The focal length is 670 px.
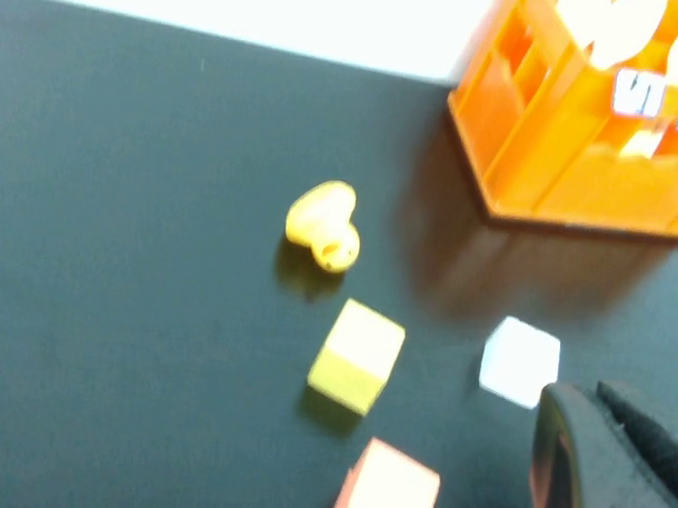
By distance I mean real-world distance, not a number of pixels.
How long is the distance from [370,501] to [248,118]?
0.309 meters

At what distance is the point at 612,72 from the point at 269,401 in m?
0.289

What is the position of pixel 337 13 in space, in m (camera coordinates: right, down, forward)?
(-0.001, -0.198, 0.559)

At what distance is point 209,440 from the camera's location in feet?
1.091

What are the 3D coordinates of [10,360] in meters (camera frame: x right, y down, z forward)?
(-0.161, 0.052, 0.328)

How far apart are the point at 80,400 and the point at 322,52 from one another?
1.233 ft

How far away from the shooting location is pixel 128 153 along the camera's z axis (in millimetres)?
442

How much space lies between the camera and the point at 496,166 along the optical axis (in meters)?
0.507

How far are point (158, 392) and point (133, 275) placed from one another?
0.250 ft

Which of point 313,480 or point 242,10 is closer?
point 313,480

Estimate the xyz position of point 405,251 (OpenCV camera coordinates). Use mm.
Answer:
(46, -2, 464)

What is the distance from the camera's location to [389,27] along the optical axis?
57.6cm

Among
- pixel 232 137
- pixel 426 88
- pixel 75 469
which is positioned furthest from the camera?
pixel 426 88

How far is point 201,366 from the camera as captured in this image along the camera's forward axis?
1.175 feet

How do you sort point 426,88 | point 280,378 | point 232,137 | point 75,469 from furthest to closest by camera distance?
1. point 426,88
2. point 232,137
3. point 280,378
4. point 75,469

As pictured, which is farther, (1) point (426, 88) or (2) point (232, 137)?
(1) point (426, 88)

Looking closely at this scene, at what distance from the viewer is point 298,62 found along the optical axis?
57.2 cm

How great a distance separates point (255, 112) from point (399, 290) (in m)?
0.182

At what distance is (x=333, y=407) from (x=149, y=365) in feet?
0.332

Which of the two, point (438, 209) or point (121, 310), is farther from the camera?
point (438, 209)

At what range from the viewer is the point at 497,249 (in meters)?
0.496

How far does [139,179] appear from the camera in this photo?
16.96 inches

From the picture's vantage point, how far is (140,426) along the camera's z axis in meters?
0.327
